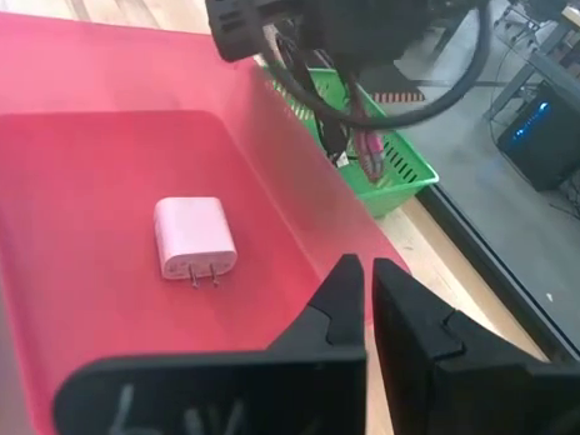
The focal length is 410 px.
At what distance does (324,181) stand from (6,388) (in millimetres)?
202

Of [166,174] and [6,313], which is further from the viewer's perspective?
[166,174]

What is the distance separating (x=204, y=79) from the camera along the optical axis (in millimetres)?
351

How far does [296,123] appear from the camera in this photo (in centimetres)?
29.8

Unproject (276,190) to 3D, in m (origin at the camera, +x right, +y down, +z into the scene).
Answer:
(-0.009, -0.022, 0.330)

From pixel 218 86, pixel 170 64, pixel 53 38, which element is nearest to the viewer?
pixel 53 38

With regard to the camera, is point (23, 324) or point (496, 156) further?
point (496, 156)

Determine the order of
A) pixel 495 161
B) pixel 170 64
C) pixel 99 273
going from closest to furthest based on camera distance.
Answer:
pixel 99 273 < pixel 170 64 < pixel 495 161

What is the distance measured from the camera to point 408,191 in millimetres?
325

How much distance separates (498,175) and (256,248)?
2571mm

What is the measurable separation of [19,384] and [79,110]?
19.9cm

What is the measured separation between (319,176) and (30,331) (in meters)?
0.19

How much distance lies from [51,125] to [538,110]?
3.02m

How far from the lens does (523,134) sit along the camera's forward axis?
8.697 feet

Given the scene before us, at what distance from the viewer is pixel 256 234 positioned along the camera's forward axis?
304 mm

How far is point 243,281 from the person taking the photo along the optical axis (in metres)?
0.27

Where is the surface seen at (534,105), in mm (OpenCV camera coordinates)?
(1684, -773, 2598)

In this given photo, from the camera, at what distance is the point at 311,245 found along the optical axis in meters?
0.30

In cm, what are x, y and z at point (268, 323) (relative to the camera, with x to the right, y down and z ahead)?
(-1.3, 6.7, 26.1)

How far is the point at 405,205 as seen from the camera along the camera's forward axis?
39.1 centimetres

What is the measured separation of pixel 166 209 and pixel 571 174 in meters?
3.05

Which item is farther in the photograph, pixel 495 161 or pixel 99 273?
pixel 495 161

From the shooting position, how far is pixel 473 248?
1.198 ft
